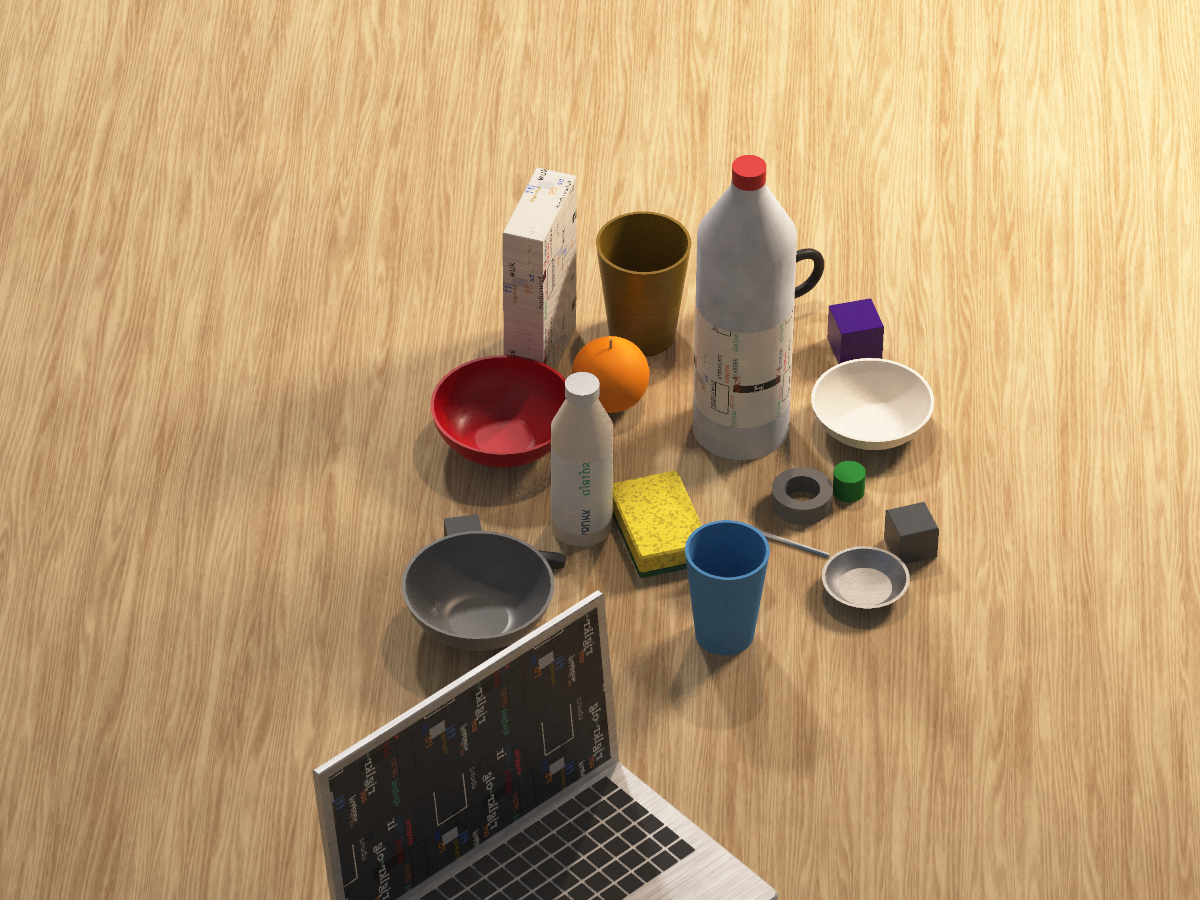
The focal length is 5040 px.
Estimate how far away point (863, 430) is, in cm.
458.4
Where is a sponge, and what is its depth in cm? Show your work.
Position in the image: (655, 521)
Edges: (622, 537), (693, 507)
Size in the image = sqrt((693 - 622)^2 + (537 - 507)^2) = 77 px
Actual size ≈ 7.1 cm
Depth = focal length * actual size / size in the image = 5040 * 7.1 / 77 = 464.7 cm
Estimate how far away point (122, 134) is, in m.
4.887
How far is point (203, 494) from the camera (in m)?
4.525
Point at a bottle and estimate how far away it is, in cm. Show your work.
Position in the image: (581, 465)
Edges: (551, 459), (612, 459)
Size in the image = 612 - 551 = 61 px
Actual size ≈ 5.3 cm
Depth = focal length * actual size / size in the image = 5040 * 5.3 / 61 = 437.9 cm
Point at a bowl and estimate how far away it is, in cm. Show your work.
Position in the image: (865, 577)
Edges: (822, 578), (909, 578)
Size in the image = 909 - 822 = 87 px
Actual size ≈ 7.6 cm
Depth = focal length * actual size / size in the image = 5040 * 7.6 / 87 = 440.3 cm
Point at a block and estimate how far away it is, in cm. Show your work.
Position in the image: (855, 330)
Edges: (851, 302), (858, 358)
Size in the image = sqrt((858 - 851)^2 + (358 - 302)^2) = 56 px
Actual size ≈ 5.2 cm
Depth = focal length * actual size / size in the image = 5040 * 5.2 / 56 = 468.0 cm
